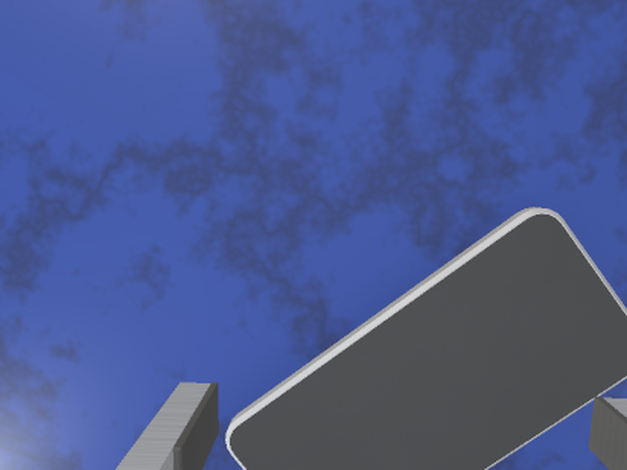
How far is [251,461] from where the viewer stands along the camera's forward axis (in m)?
0.176

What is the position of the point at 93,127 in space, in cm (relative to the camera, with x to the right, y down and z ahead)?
(-8.2, -4.0, 17.2)

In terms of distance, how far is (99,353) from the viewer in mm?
182

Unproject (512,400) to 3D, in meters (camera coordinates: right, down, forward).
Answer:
(0.074, 0.062, 0.168)

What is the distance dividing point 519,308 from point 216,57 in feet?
0.470

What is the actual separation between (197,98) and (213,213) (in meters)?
0.043

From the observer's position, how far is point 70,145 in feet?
0.567

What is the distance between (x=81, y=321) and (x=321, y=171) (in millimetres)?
112

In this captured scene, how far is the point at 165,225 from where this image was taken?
17.5cm

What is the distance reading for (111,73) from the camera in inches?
6.66

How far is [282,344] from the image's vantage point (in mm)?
178

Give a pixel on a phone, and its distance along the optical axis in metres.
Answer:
(439,387), 0.169 metres

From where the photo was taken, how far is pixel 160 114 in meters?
0.170

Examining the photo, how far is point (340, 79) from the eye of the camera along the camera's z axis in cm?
16.6
